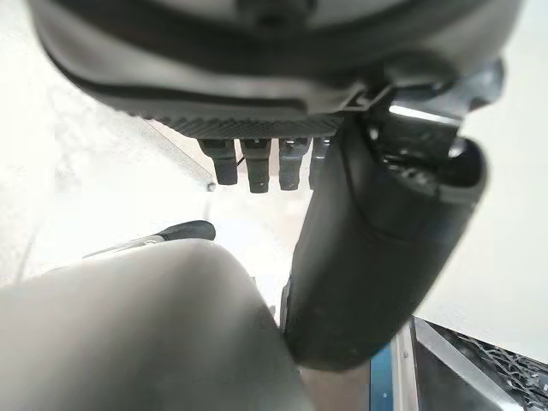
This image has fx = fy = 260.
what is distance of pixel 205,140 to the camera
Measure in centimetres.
Looks like 10.0 centimetres.
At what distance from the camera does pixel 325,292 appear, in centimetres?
6.4 centimetres.
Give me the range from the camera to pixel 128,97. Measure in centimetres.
Looks like 5.9 centimetres.
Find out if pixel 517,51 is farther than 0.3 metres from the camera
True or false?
False
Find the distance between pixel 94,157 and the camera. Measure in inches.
Approximately 24.4 inches.
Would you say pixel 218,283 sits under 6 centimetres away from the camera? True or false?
False
